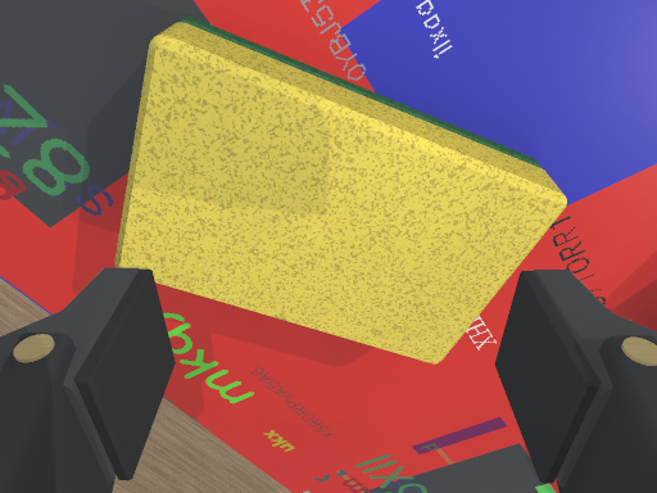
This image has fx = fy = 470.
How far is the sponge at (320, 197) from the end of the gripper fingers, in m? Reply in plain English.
Distance from the claw tips to the sponge at (320, 197) is estimated at 0.041 metres.
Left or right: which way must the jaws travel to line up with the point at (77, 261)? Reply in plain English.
In the photo, the point at (77, 261) is found to the left of the gripper.
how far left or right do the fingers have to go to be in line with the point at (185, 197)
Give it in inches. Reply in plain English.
Relative to the jaws, the side-to-side position of the point at (185, 197) is 1.5 inches to the left.
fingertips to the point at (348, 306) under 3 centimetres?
No.
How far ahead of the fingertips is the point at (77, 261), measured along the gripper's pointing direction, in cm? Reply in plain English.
The forward distance from the fingertips along the tool axis to the point at (77, 261) is 6.7 centimetres.
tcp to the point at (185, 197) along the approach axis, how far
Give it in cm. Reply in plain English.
Along the tool axis, the point at (185, 197) sits beyond the tool tip by 4.1 centimetres.
